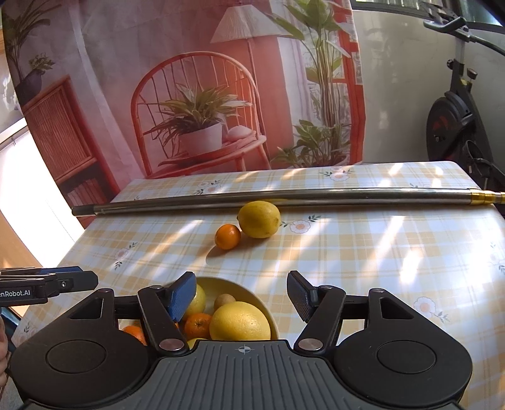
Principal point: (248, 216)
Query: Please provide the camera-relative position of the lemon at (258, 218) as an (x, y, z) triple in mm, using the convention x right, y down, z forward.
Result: [23, -3, 329]
